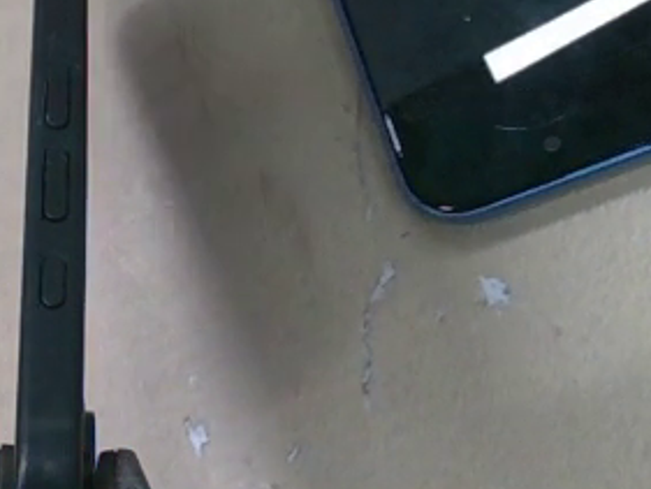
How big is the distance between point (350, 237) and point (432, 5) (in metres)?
0.05

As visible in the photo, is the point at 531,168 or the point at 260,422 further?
the point at 260,422

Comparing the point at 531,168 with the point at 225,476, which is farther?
the point at 225,476

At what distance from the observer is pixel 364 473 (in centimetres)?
20.8

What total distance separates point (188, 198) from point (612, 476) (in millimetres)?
104

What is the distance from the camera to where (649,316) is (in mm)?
196

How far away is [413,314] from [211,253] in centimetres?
4.7

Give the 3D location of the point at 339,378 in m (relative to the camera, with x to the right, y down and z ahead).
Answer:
(0.002, 0.028, 0.212)

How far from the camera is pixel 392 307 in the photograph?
21.0cm

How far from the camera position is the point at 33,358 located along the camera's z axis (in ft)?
0.37

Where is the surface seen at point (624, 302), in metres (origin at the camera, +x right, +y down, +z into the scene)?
(0.053, 0.011, 0.197)

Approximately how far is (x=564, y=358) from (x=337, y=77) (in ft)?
0.24

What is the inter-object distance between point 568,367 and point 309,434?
5.3 centimetres

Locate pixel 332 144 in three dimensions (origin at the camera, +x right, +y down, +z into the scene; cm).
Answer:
(0.1, -2.1, 21.8)

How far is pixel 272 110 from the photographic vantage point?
0.22 meters

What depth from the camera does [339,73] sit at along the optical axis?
0.718ft

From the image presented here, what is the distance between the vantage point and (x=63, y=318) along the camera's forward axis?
0.12m

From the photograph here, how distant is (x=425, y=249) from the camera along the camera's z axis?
209 mm

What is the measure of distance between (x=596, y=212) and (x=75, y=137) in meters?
0.11

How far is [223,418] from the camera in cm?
21.9

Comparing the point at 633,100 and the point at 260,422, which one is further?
the point at 260,422
